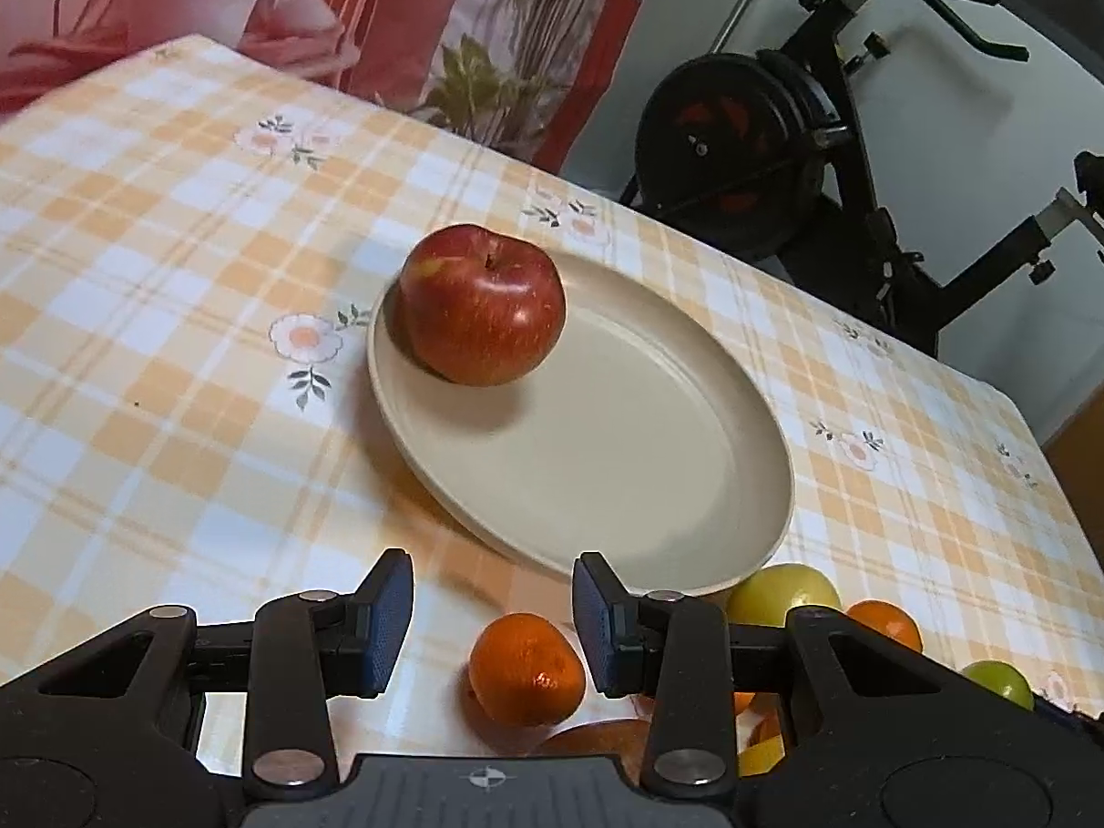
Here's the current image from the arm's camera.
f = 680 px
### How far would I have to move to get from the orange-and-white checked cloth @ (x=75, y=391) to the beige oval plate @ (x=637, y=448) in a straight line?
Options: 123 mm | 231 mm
231 mm

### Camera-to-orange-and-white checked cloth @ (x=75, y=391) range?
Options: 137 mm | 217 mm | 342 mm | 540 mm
217 mm

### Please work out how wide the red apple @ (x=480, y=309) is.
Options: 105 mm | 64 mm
64 mm

